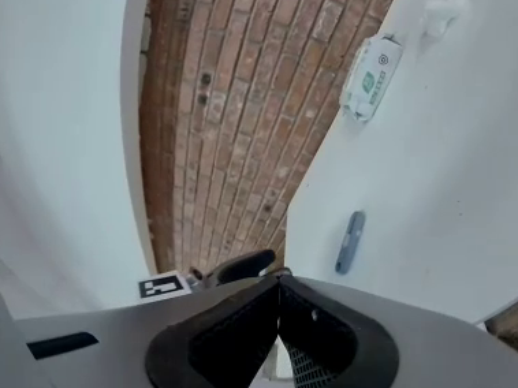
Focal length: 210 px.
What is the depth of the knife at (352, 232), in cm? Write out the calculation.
Actual size ~ 10.6 cm
Edges: (340, 273), (360, 210)
Size in the image = sqrt((360 - 340)**2 + (273 - 210)**2) = 66 px
Depth = focal length * actual size / size in the image = 210 * 10.6 / 66 = 33.7 cm
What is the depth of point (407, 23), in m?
0.321
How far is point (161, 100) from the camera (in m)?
0.655
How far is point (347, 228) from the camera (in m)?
0.328
